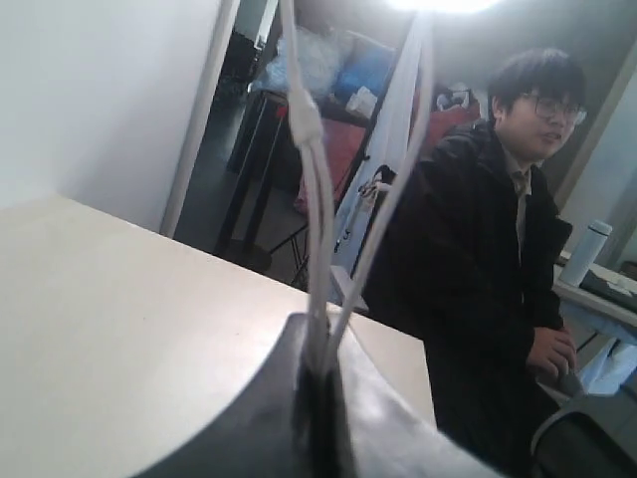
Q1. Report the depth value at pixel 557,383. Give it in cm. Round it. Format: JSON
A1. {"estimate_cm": 100}

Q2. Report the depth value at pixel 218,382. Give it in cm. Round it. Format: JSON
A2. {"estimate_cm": 58}

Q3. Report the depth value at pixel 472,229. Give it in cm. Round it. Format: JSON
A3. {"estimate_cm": 102}

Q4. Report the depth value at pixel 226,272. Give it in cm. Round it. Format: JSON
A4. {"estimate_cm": 84}

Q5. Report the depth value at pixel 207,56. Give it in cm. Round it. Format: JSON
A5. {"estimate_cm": 132}

